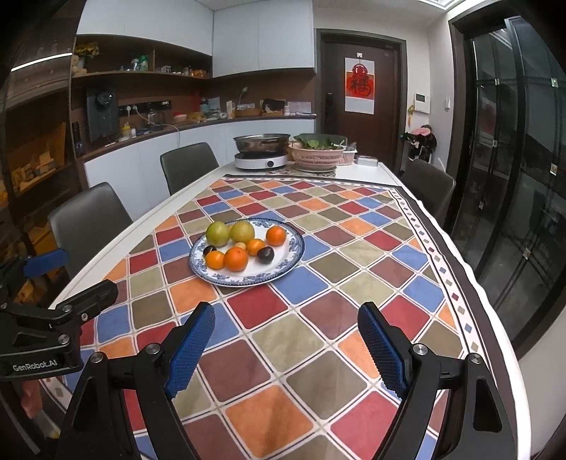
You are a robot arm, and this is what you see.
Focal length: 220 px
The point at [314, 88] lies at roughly 182.6 cm from the camera.
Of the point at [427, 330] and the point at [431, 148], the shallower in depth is the point at [427, 330].
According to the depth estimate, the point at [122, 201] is 92.1 cm from the camera.
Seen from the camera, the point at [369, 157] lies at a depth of 107.7 cm.
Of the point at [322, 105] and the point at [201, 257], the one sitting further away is the point at [322, 105].
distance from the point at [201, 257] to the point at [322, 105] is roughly 228.6 cm
